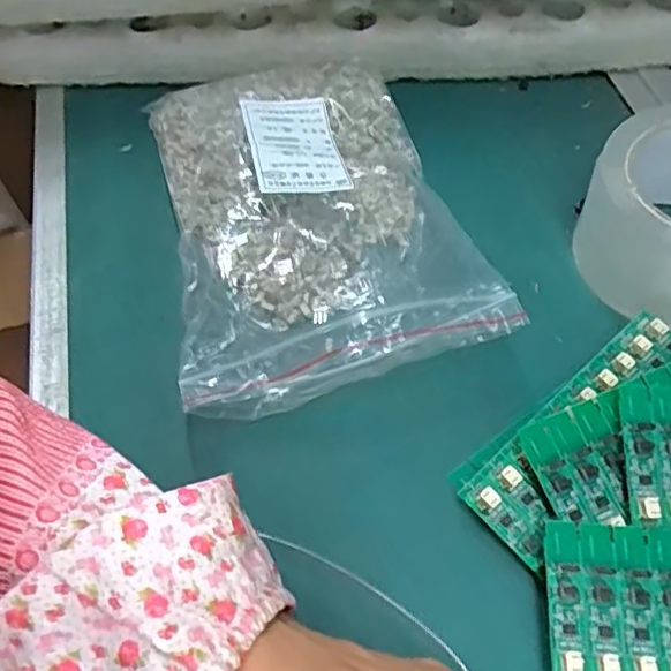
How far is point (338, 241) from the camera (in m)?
0.350
